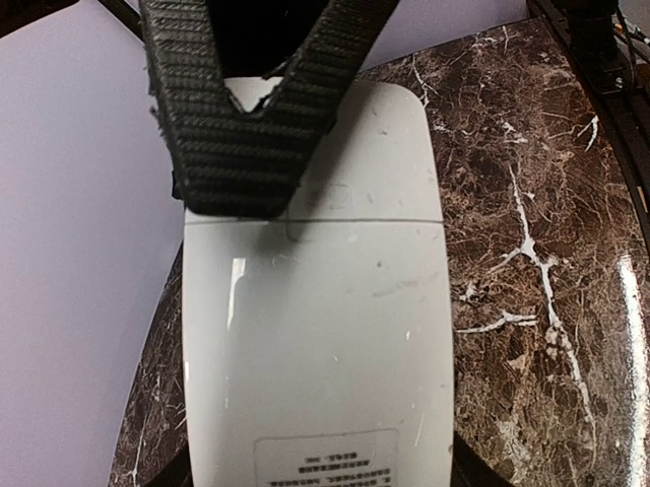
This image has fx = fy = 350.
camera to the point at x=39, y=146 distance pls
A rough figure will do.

46 cm

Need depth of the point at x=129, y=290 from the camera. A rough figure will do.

59 cm

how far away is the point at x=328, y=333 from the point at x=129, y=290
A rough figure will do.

63 cm

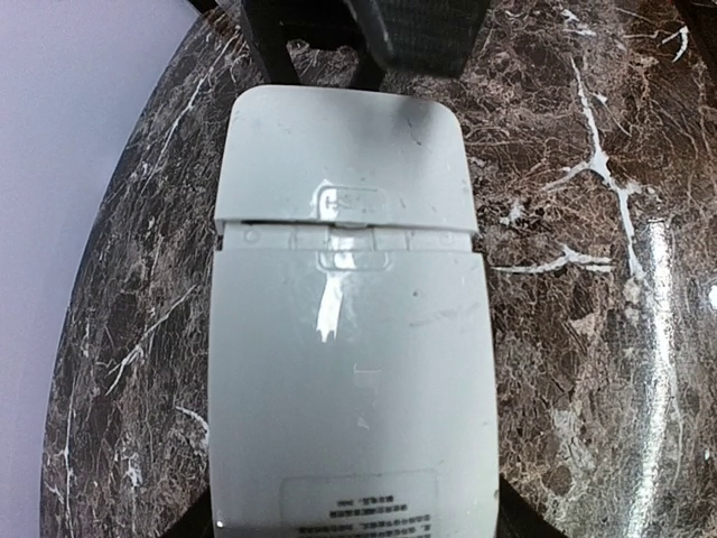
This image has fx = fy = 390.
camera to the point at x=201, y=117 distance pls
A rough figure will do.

41 cm

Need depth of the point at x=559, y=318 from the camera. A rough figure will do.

19 cm

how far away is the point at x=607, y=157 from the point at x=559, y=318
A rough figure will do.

11 cm

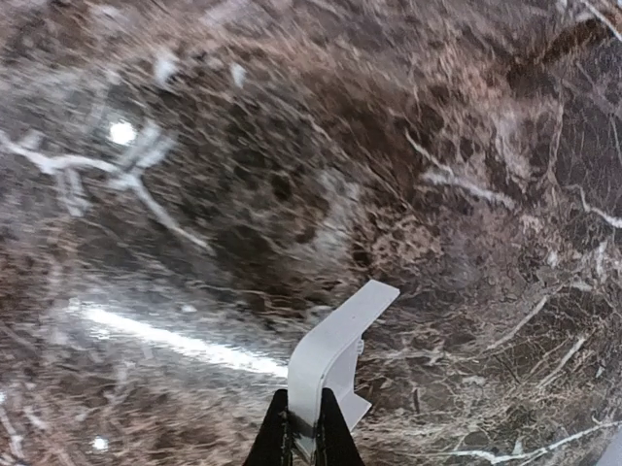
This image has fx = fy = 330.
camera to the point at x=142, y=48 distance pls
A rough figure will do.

11 cm

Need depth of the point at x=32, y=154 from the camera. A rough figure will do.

12 cm

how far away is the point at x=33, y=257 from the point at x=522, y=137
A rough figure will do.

24 cm

